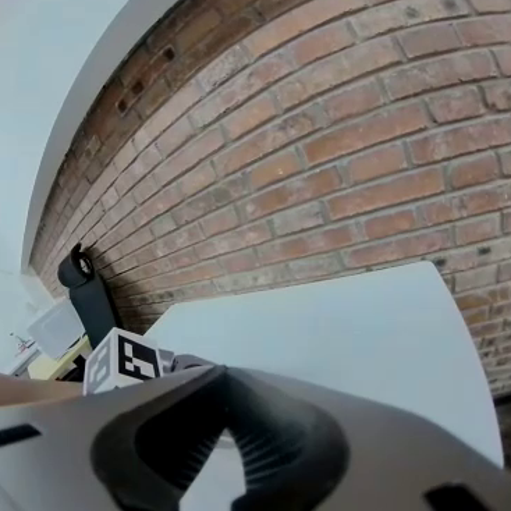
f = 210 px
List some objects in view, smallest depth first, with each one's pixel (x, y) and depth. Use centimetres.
1. black and white marker cube: [124, 358], 17.9 cm
2. black office chair: [88, 293], 80.6 cm

